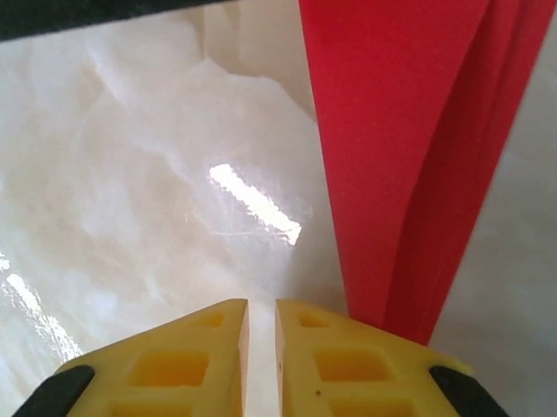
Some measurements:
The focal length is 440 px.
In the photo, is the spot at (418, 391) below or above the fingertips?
The spot at (418, 391) appears below the fingertips in the photo.
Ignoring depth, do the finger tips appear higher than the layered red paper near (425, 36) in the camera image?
No.
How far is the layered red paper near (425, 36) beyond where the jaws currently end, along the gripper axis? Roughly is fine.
Counting only the direction the gripper points, the layered red paper is ahead of the jaw tips by 10 millimetres.
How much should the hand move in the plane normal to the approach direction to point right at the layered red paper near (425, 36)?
The in-plane displacement from the gripper axis to the layered red paper near (425, 36) amounts to 28 millimetres to the right and 57 millimetres up.
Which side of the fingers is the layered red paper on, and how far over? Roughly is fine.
The side offset from the fingertips to the layered red paper works out to 28 millimetres to the right.
